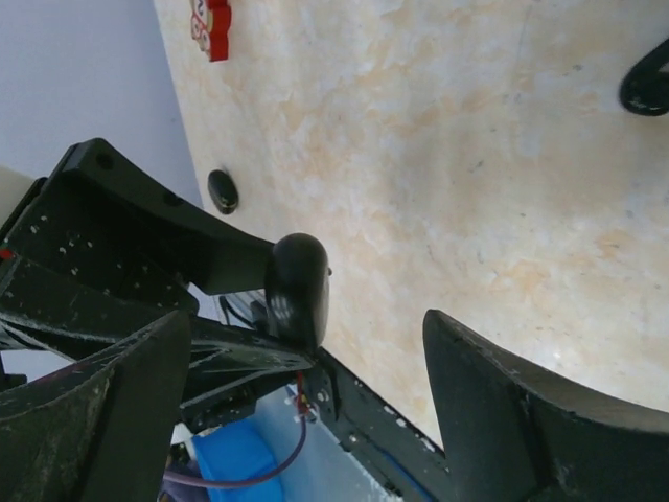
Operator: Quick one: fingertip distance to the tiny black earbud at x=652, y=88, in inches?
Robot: Close to 5.4 in.
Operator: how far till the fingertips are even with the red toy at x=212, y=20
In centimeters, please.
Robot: It's 34.1 cm.
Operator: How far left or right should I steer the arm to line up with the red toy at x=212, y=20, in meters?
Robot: It's 0.091 m to the left.
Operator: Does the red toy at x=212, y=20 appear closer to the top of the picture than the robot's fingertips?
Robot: Yes.
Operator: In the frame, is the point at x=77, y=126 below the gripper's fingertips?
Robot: No.
